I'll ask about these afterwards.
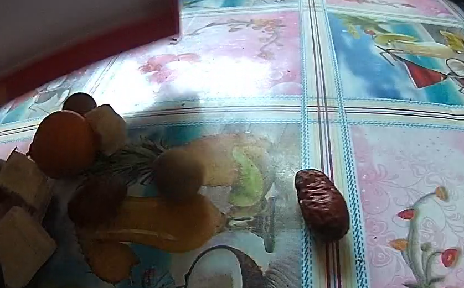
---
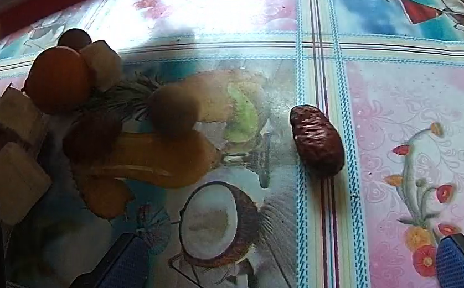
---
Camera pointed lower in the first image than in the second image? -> No.
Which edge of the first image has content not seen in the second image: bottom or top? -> Top.
